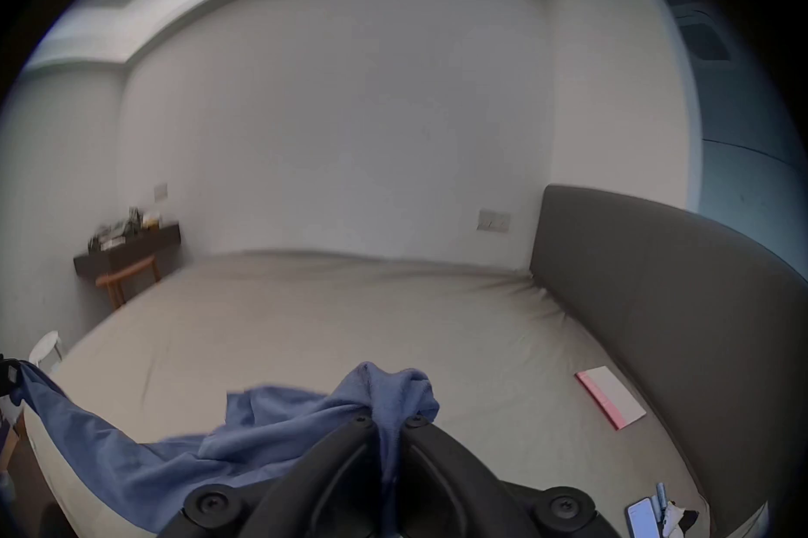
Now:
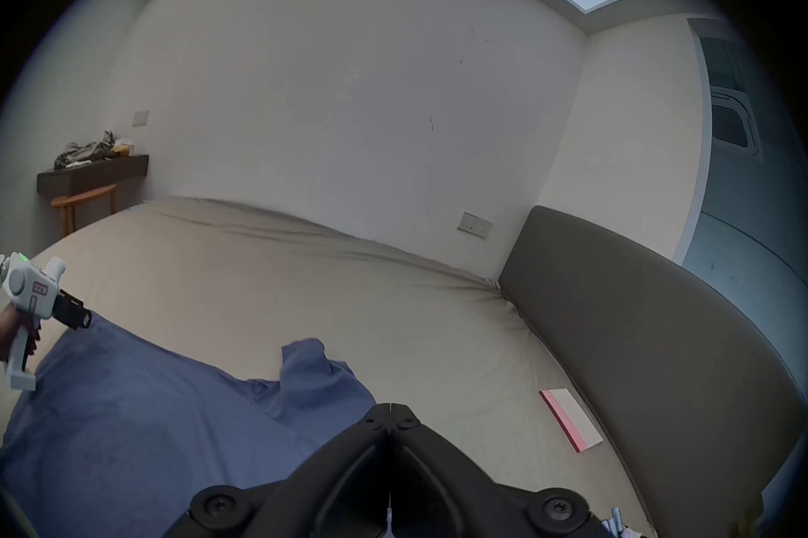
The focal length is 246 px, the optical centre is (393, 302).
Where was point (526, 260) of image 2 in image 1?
[550, 243]
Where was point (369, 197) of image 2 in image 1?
[388, 219]
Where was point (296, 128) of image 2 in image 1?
[305, 172]
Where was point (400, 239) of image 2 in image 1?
[426, 251]
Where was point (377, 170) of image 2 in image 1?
[389, 193]
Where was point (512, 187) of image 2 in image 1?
[520, 174]
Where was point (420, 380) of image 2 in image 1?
[451, 381]
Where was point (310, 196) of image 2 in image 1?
[334, 230]
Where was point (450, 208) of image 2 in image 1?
[466, 210]
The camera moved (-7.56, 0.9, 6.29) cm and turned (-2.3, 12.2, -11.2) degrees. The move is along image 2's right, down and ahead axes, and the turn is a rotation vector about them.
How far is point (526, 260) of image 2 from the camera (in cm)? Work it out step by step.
Match in image 1: (550, 243)
Lens distortion: too large to triangulate
Depth by eye ≈ 107.8 cm
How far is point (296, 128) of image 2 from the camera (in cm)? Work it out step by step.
Match in image 1: (305, 172)
Lens distortion: too large to triangulate
Depth by eye ≈ 90.9 cm
